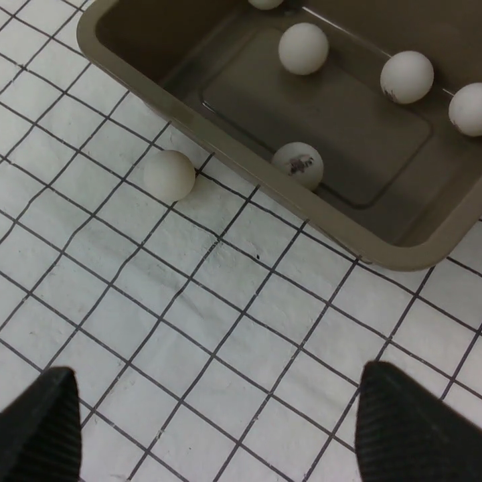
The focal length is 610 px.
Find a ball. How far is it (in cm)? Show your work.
Position in the image: (304, 44)
Edges: (278, 49), (329, 49)
Span in the image = 329 − 278 = 51 px
Real span ≈ 4.2 cm
Depth = focal length × real span ÷ span in the image = 610 × 4.2 ÷ 51 = 50.2 cm
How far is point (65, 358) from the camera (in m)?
0.440
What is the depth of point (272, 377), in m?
0.423
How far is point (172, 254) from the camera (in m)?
0.463
